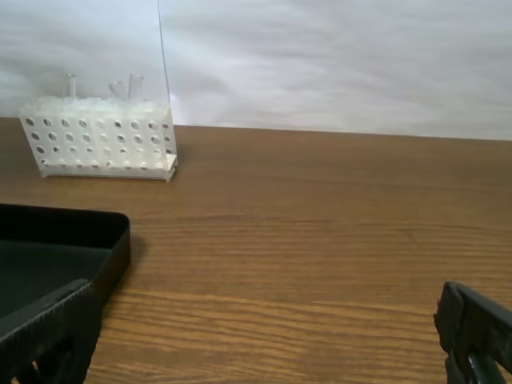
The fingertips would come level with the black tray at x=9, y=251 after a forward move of 8 inches.
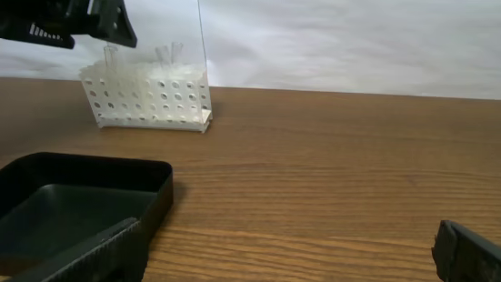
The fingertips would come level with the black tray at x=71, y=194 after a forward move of 8 inches.
